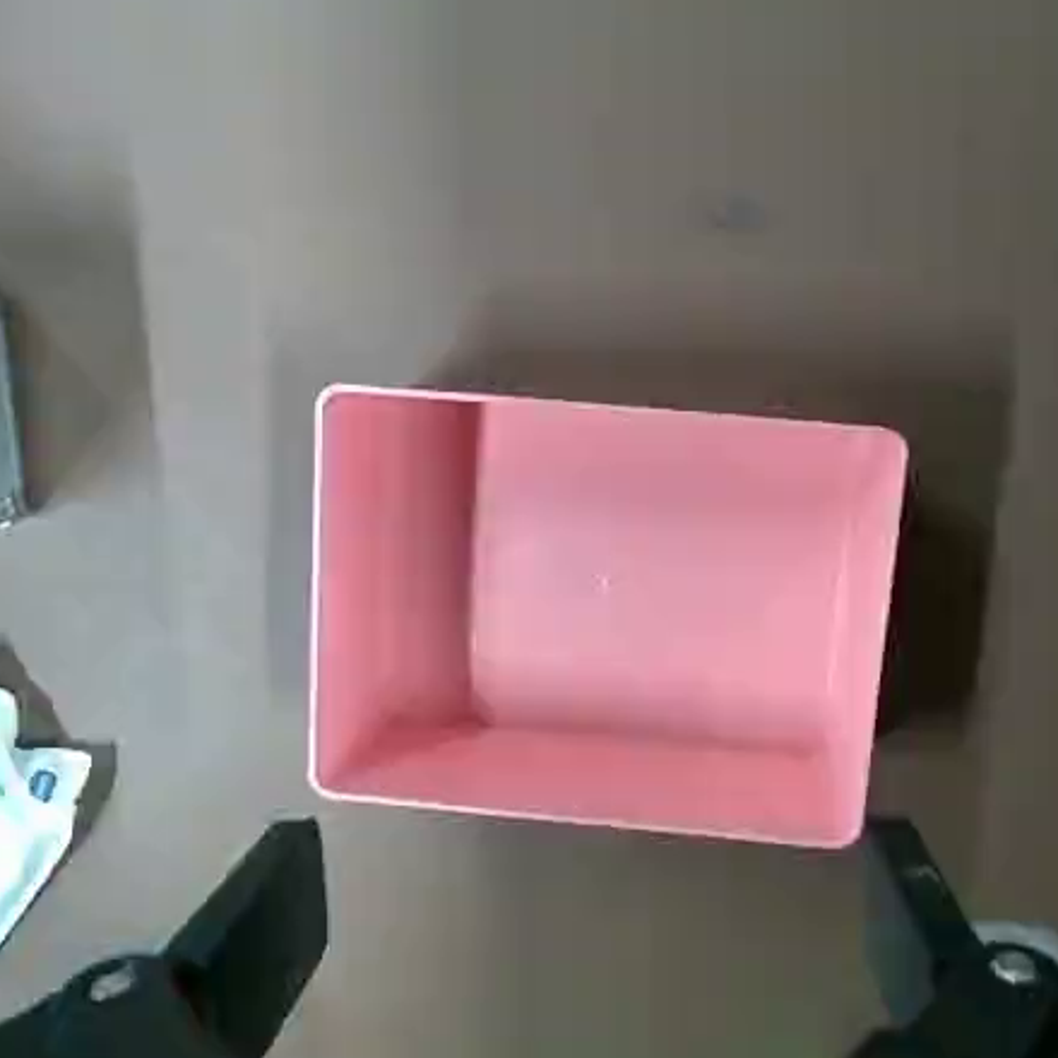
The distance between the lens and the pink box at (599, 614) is 61.5 centimeters.
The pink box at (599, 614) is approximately 32.2 centimeters in width.
